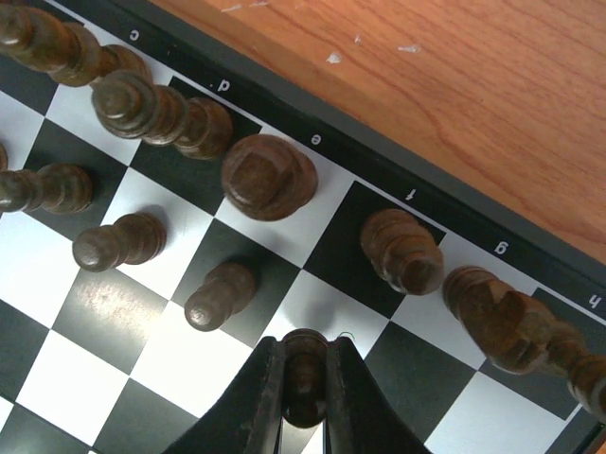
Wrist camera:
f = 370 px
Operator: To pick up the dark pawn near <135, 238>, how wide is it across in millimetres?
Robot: 11
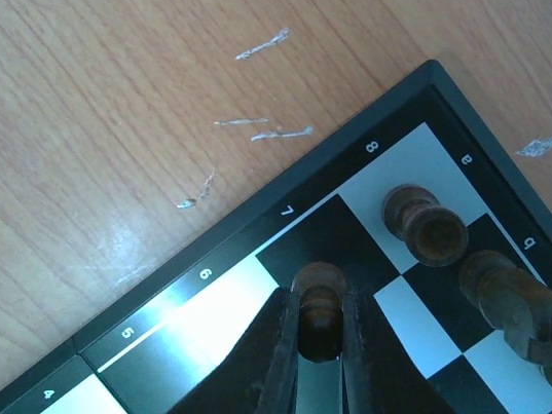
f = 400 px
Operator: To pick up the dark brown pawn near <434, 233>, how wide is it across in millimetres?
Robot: 12
